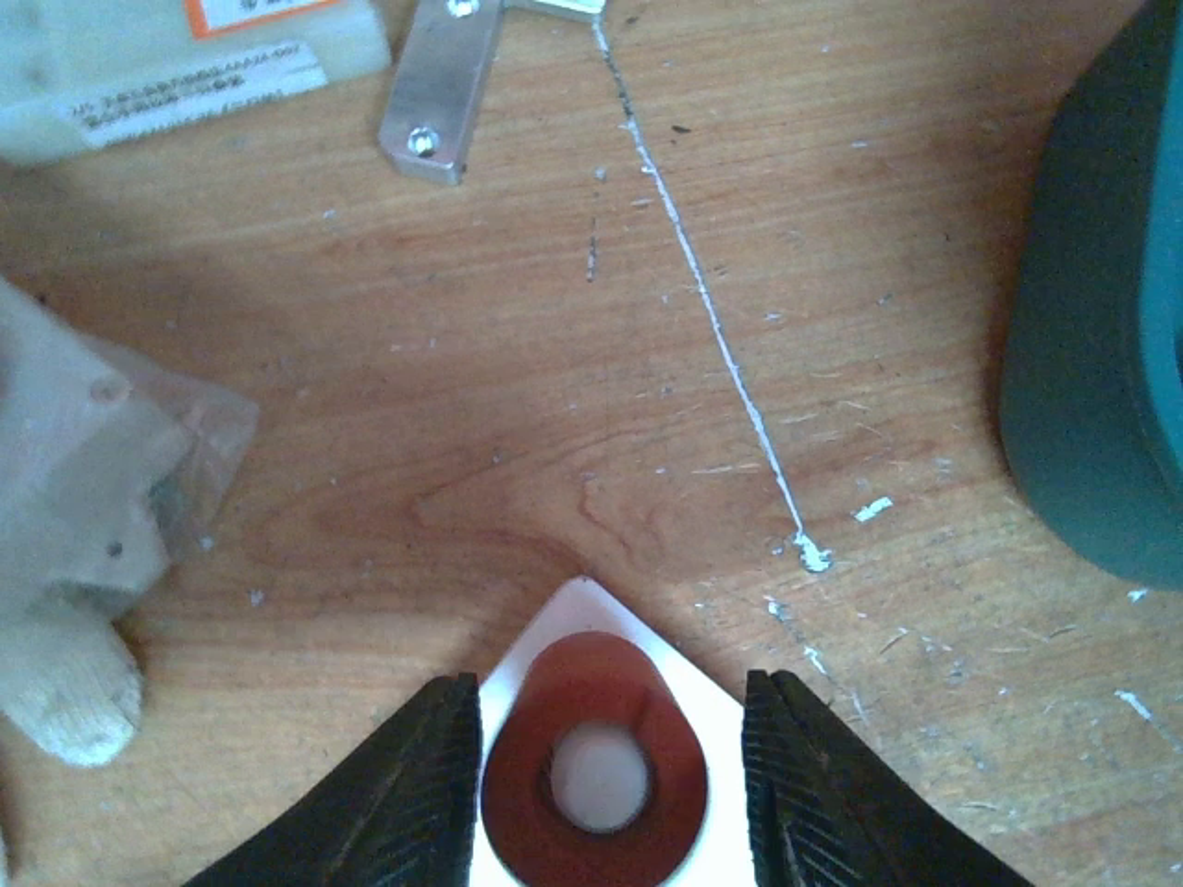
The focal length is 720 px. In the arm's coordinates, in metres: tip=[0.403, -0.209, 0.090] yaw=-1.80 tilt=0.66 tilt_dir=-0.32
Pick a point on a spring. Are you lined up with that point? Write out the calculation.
Spring: at (518, 758)
Where the gripper would land if lowered vertically: (609, 705)
Gap right in the image ~ -0.013 m
Gap up in the image ~ -0.006 m
Image right, in the arm's axes = (cos(yaw), sin(yaw)) = (cos(-1.80), sin(-1.80)) = (-0.227, -0.974)
Image up, in the arm's axes = (-sin(yaw), cos(yaw)) = (0.974, -0.227)
Move = gap right * image right + gap up * image up = -0.013 * (-0.227, -0.974) + (-0.006) * (0.974, -0.227) = (-0.003, 0.014) m
Goal = tip + move = (0.403, -0.209) + (-0.003, 0.014) = (0.400, -0.195) m
Length of the move = sqrt((-0.003)**2 + 0.014**2) = 0.014 m
Lined up (within 0.02 m)? 0.014 < 0.02, so yes
